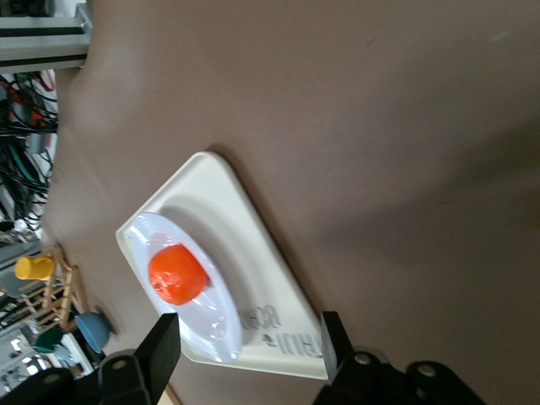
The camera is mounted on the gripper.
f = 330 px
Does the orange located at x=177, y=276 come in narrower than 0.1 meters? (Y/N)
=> Y
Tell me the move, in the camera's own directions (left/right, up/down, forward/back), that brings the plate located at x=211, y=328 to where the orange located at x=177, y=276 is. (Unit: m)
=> left by 0.02, then up by 0.10, then back by 0.11
